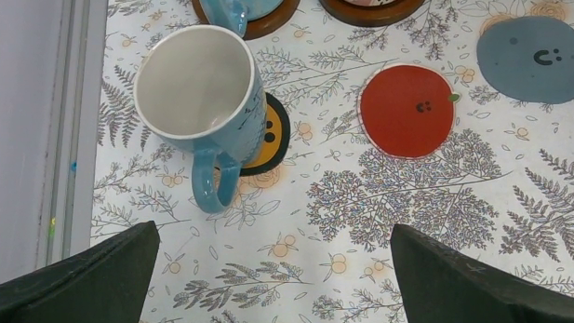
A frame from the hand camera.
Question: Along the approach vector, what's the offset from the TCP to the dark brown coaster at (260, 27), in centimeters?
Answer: About 27.2 cm

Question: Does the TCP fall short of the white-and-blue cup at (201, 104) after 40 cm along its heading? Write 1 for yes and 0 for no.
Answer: 0

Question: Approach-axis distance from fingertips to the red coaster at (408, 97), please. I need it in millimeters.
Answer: About 194 mm

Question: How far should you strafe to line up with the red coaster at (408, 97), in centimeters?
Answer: 11.3 cm to the right

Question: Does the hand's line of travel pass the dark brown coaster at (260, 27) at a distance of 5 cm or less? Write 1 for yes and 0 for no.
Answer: 0

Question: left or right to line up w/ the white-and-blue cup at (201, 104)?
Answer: Left

